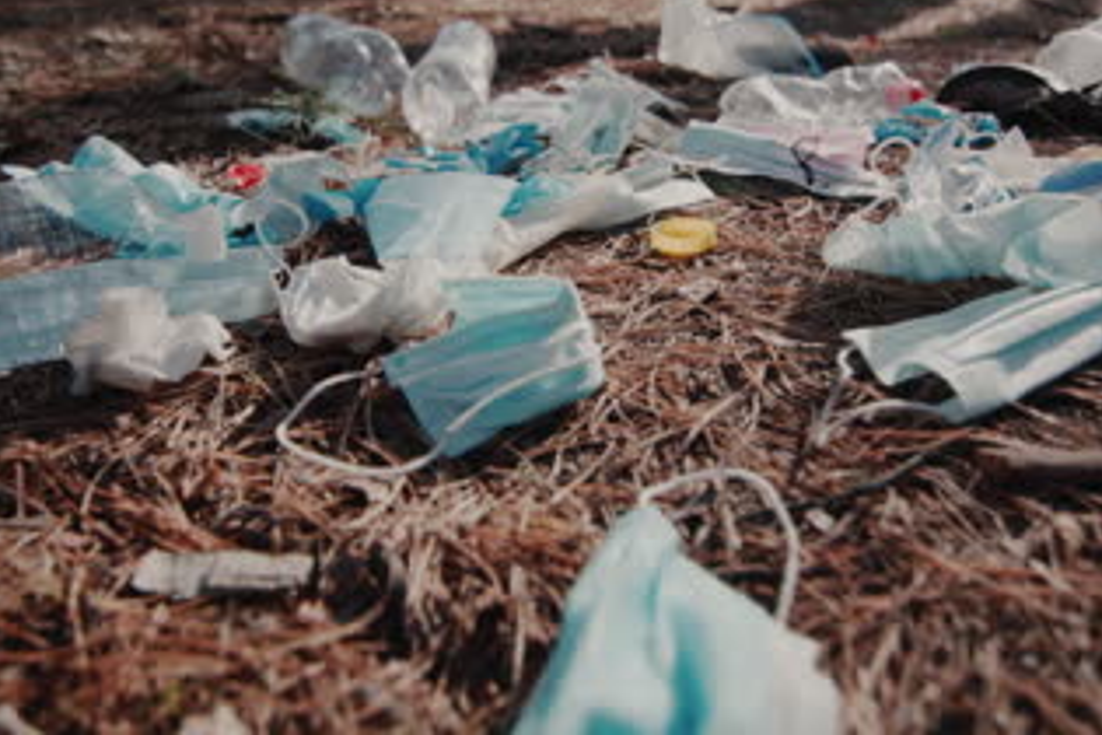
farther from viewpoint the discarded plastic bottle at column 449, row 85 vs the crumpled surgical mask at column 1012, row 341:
the discarded plastic bottle
